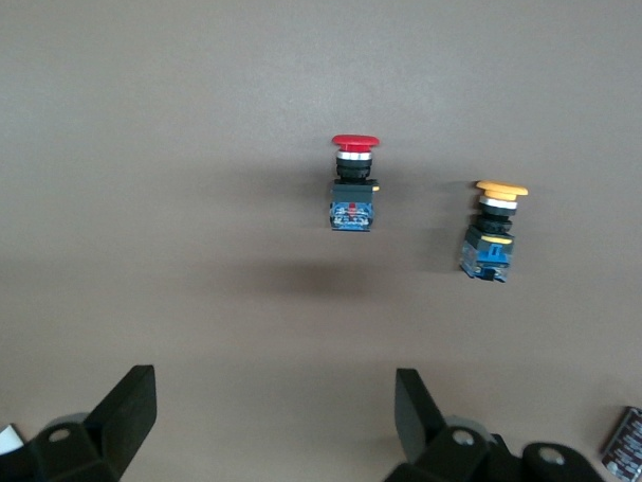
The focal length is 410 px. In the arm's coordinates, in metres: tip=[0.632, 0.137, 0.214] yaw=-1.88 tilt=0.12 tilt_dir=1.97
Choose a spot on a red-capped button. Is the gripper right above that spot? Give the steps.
Red-capped button: at (354, 185)
Spot straight below the gripper: (314, 248)
Offset right in the image: about 0.034 m
Offset up in the image: about 0.060 m
Image right, in the arm's axes = (cos(yaw), sin(yaw)) = (cos(-1.88), sin(-1.88)) = (-0.304, -0.953)
Image up, in the arm's axes = (-sin(yaw), cos(yaw)) = (0.953, -0.304)
Move = offset right * image right + offset up * image up = 0.034 * (-0.304, -0.953) + 0.060 * (0.953, -0.304) = (0.047, -0.051) m
New position = tip + move = (0.632, 0.137) + (0.047, -0.051) = (0.679, 0.086) m
Distance to move = sqrt(0.047^2 + (-0.051)^2) = 0.069 m
Lined up (within 0.02 m)? 0.069 >= 0.02, so no
